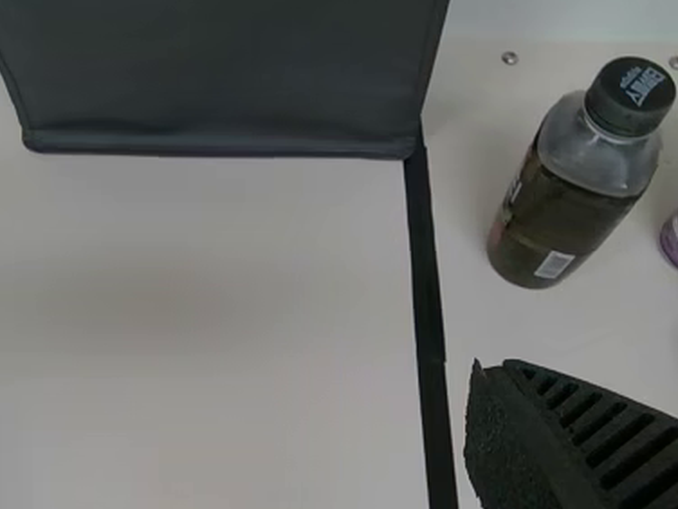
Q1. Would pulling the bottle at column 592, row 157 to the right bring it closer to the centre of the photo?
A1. no

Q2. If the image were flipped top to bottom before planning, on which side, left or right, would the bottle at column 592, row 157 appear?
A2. right

